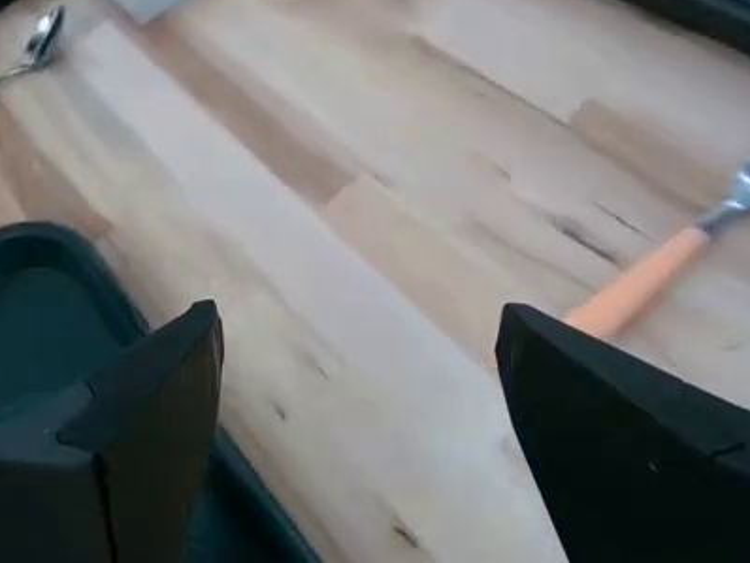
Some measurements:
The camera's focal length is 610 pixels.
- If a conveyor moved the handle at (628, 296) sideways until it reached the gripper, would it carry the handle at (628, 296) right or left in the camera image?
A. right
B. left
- B. left
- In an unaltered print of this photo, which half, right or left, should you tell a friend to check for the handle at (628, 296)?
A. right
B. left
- A. right
